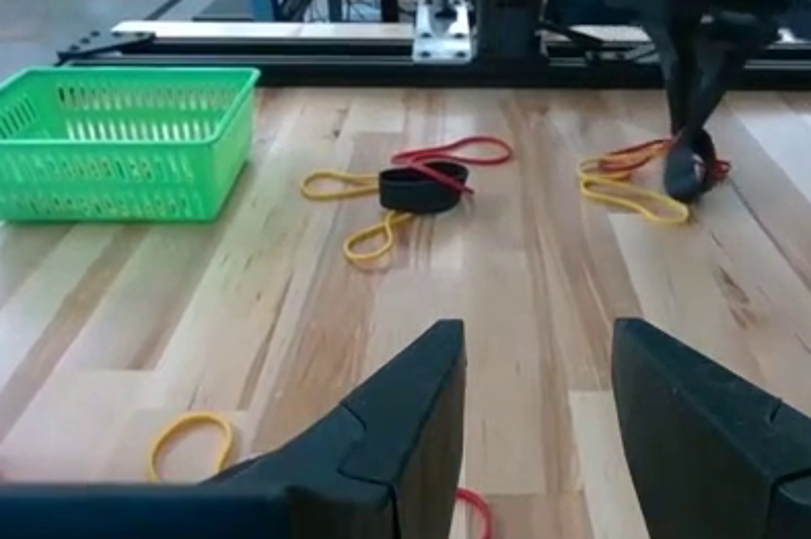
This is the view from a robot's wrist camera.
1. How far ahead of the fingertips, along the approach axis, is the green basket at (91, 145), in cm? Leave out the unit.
24.2
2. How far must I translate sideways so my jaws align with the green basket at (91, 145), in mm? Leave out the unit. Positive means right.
-216
